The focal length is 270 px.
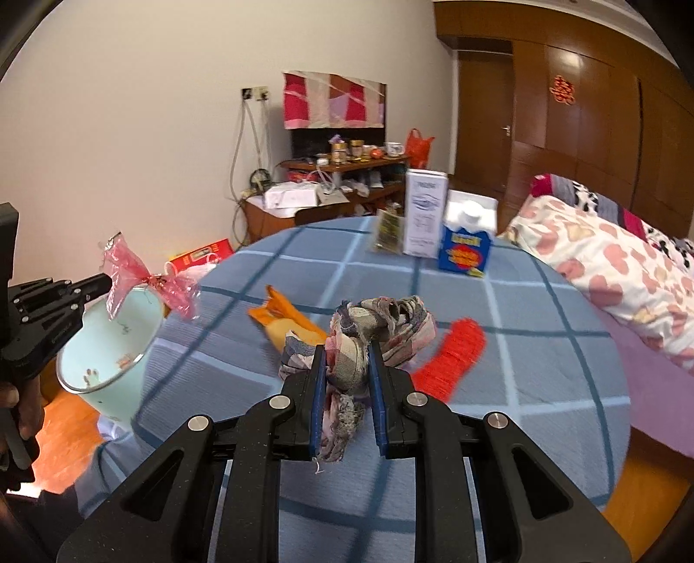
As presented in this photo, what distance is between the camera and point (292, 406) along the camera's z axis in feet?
0.24

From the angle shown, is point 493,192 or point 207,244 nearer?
point 207,244

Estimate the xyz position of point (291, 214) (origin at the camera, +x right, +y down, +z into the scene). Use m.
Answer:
(-0.236, -0.323, 1.188)

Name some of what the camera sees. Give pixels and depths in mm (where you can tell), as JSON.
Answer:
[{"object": "blue carton", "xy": [464, 247], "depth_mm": 347}, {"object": "heart-print quilt", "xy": [607, 268]}, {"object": "white carton", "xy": [425, 212], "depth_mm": 367}, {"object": "bunched plaid rag", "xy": [377, 325], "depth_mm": 121}, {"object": "red mesh sleeve", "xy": [455, 355]}]

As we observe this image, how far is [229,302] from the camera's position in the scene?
315 mm

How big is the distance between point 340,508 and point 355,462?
0.04 metres

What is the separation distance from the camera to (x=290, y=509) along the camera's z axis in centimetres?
12.7

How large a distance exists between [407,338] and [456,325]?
0.14m

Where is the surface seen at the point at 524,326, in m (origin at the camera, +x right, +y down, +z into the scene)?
(0.215, 0.050, 0.264)

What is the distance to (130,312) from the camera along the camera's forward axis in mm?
374

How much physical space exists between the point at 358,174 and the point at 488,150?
2.67 m

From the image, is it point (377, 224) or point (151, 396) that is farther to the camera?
point (377, 224)

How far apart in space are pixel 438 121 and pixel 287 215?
2874mm

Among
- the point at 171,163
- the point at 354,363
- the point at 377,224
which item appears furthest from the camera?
the point at 171,163

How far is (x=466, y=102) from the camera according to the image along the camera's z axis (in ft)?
9.51

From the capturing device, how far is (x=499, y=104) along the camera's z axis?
2525mm

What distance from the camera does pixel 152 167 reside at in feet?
3.26

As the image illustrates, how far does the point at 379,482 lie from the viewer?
14.8cm
